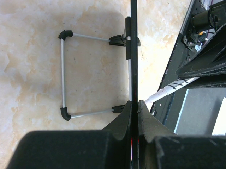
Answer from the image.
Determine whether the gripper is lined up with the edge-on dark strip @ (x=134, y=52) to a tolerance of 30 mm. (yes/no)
no
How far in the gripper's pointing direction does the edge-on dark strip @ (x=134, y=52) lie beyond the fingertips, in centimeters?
2.3 cm forward.
